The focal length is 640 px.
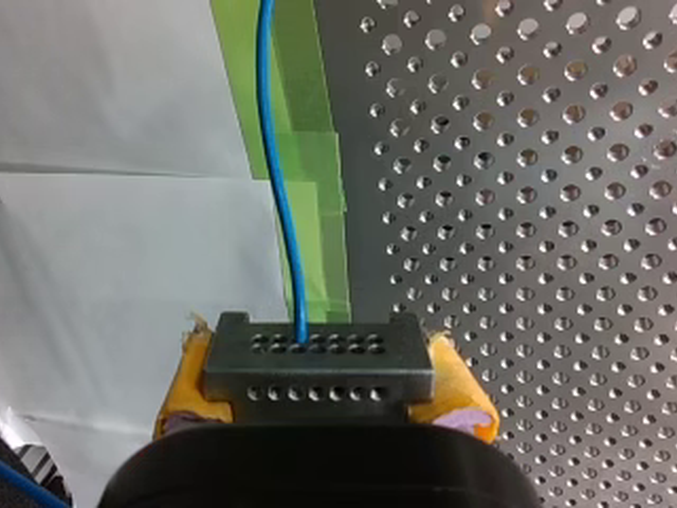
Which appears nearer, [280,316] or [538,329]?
[538,329]

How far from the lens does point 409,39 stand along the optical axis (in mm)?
300

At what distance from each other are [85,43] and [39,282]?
0.635ft

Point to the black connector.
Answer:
[316, 365]

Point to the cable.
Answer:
[280,191]

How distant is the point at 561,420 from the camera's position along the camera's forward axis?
40.0 centimetres

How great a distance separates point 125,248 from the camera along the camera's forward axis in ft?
1.34

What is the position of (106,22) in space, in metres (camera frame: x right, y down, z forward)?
(-0.119, -0.119, 0.327)

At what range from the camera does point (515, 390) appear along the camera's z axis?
0.40 meters

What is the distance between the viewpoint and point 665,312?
1.150ft

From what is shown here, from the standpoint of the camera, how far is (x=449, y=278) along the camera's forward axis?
362 mm

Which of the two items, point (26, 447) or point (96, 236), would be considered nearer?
point (96, 236)

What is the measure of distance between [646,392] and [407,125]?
21.0cm

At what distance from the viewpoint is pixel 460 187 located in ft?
1.09

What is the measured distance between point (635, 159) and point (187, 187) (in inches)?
9.27

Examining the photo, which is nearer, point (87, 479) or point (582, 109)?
point (582, 109)

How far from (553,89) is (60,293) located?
352mm

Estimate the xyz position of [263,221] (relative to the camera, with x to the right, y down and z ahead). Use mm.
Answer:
(-44, -19, 369)

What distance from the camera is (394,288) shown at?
374mm
